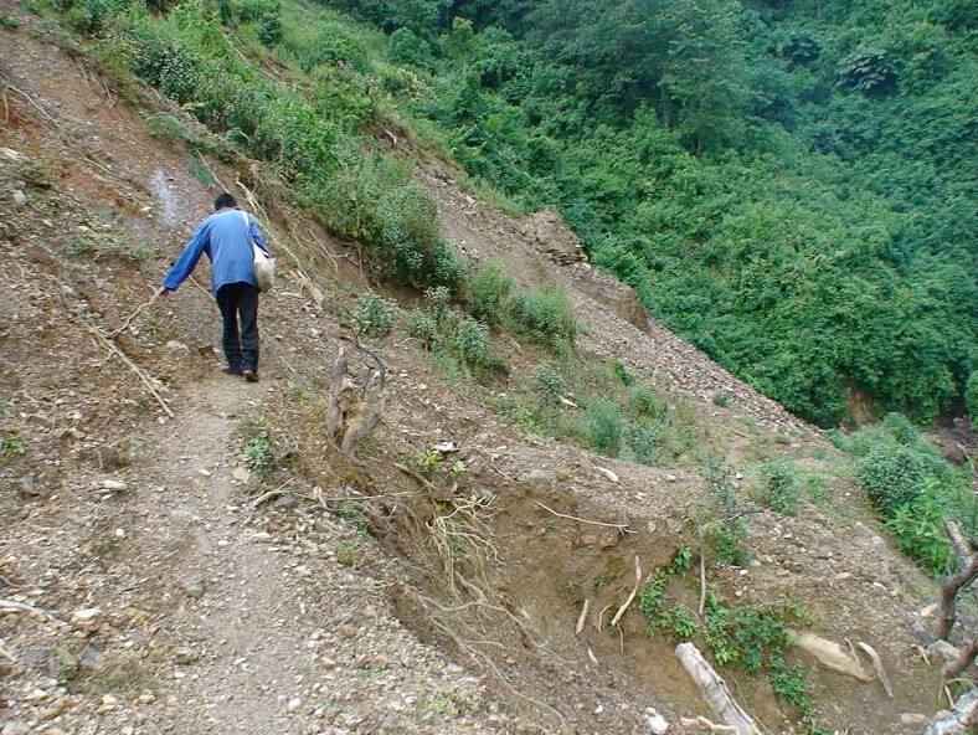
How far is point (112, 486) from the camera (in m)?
3.291
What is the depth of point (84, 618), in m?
2.658
